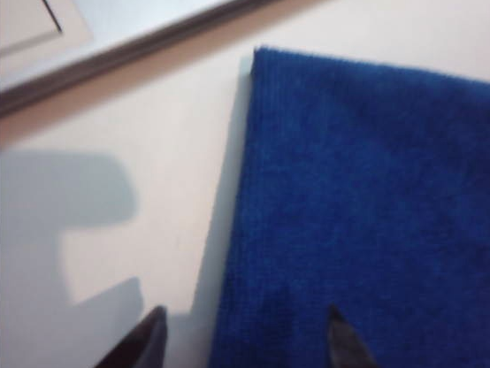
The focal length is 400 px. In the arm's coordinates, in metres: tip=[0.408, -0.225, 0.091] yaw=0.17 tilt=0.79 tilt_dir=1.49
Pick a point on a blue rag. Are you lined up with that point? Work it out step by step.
Blue rag: pixel (398, 203)
Going straight down, the gripper lands at: (230, 308)
Gap right in the picture ≈ 0.065 m
Gap up in the picture ≈ 0.037 m
Picture right, in the arm's axes = (cos(yaw), sin(yaw)) = (cos(0.17), sin(0.17)) = (0.986, 0.169)
Picture up, in the arm's axes = (-sin(yaw), cos(yaw)) = (-0.169, 0.986)
Move = gap right × picture right + gap up × picture up = 0.065 × (0.986, 0.169) + 0.037 × (-0.169, 0.986) = (0.058, 0.047) m
New position = tip + move = (0.408, -0.225) + (0.058, 0.047) = (0.466, -0.178) m
Distance to move = √(0.058² + 0.047²) = 0.075 m
Lined up (within 0.02 m)? 0.075 ≥ 0.02, so no
